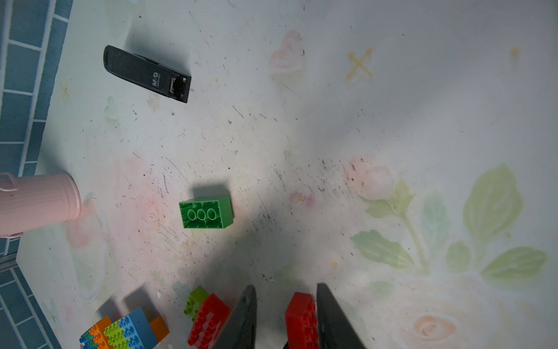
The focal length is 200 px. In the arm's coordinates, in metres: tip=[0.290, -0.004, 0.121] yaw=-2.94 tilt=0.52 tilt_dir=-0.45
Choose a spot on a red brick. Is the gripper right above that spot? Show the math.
Red brick: at (300, 320)
Going straight down, the gripper lands at: (330, 217)
Gap right in the image ≈ -0.019 m
Gap up in the image ≈ -0.091 m
Image right, in the arm's axes = (cos(yaw), sin(yaw)) = (cos(-2.94), sin(-2.94)) = (-0.980, -0.200)
Image up, in the arm's axes = (-sin(yaw), cos(yaw)) = (0.200, -0.980)
Move = gap right · image right + gap up · image up = -0.019 · (-0.980, -0.200) + (-0.091) · (0.200, -0.980) = (0.000, 0.093) m
Goal = tip + move = (0.290, -0.004) + (0.000, 0.093) = (0.290, 0.089) m
Distance to move = √(0.000² + 0.093²) = 0.093 m
Lined up (within 0.02 m)? 0.093 ≥ 0.02, so no
